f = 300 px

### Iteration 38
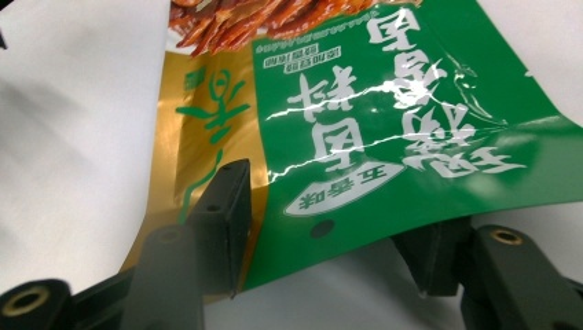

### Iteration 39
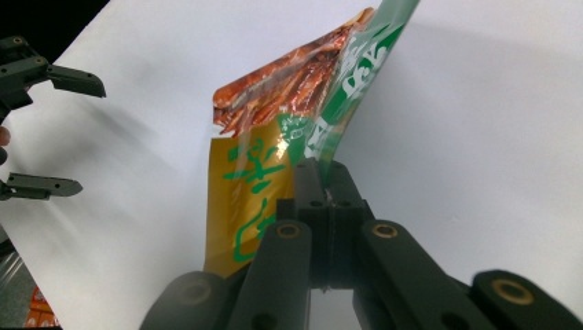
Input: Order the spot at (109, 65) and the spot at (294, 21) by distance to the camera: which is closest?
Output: Between the spot at (109, 65) and the spot at (294, 21), the lens is nearest to the spot at (294, 21).
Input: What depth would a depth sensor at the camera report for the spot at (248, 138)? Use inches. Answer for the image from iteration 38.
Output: Relative to the camera, the spot at (248, 138) sits at a depth of 4.3 inches.
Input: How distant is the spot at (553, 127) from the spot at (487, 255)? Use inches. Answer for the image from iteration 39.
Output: The real-world distance between the spot at (487, 255) and the spot at (553, 127) is approximately 3.7 inches.
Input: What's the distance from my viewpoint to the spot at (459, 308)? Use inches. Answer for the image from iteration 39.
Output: In camera coordinates, the spot at (459, 308) has a depth of 2.0 inches.
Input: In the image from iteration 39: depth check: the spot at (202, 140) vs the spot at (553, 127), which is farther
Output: Ranking the spot at (202, 140) and the spot at (553, 127) by depth, the farther comes out as the spot at (202, 140).
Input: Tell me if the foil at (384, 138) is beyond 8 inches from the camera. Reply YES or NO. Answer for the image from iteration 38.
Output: NO
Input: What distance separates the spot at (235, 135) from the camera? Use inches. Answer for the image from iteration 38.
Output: The range from the camera to the spot at (235, 135) is 4.5 inches.
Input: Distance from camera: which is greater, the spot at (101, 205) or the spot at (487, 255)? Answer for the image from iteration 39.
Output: Between the spot at (101, 205) and the spot at (487, 255), the greater distance from the camera belongs to the spot at (101, 205).
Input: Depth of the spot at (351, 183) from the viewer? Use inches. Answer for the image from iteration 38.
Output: The spot at (351, 183) has a depth from the camera of 3.5 inches.
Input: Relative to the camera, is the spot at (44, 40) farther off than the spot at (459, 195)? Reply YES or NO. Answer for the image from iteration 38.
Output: YES
